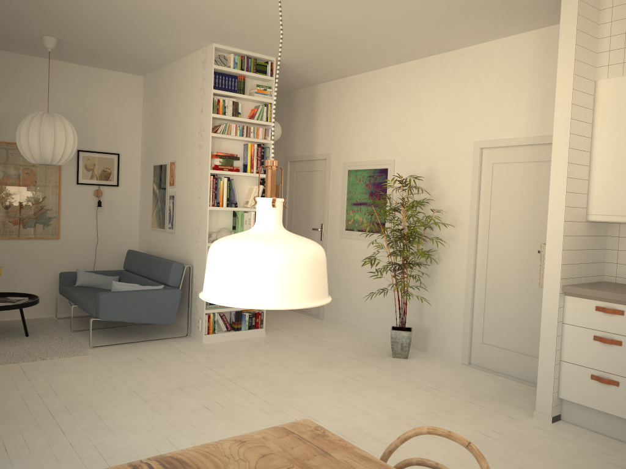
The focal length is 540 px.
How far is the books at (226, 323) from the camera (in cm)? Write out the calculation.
Endpoints: (220, 312), (230, 331)
Physical span: about 21.8 cm
Span in the image = sqrt((230 - 220)^2 + (331 - 312)^2) = 21 px
Depth = focal length * physical span / span in the image = 540 * 21.8 / 21 = 560.6 cm
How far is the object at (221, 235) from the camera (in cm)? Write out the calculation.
Endpoints: (207, 242), (232, 231)
Physical span: about 27.6 cm
Span in the image = sqrt((232 - 207)^2 + (242 - 231)^2) = 27 px
Depth = focal length * physical span / span in the image = 540 * 27.6 / 27 = 552.0 cm
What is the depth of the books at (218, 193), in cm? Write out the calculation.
Endpoints: (219, 177), (218, 206)
Physical span: about 28.7 cm
Span in the image = sqrt((219 - 218)^2 + (206 - 177)^2) = 29 px
Depth = focal length * physical span / span in the image = 540 * 28.7 / 29 = 534.4 cm
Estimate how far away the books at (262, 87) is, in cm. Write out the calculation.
Endpoints: (254, 85), (271, 88)
Physical span: about 18.5 cm
Span in the image = sqrt((271 - 254)^2 + (88 - 85)^2) = 17 px
Depth = focal length * physical span / span in the image = 540 * 18.5 / 17 = 587.6 cm
